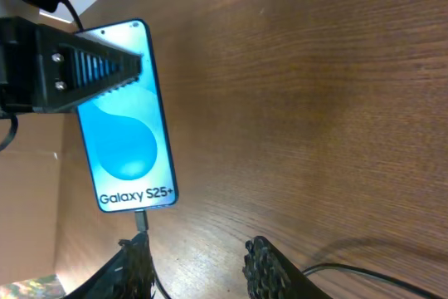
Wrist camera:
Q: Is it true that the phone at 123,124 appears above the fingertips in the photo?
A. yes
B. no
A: A
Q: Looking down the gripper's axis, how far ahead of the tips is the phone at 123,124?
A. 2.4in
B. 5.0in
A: B
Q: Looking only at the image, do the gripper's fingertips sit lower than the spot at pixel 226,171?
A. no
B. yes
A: B
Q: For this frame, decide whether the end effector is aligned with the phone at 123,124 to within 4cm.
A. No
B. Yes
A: A
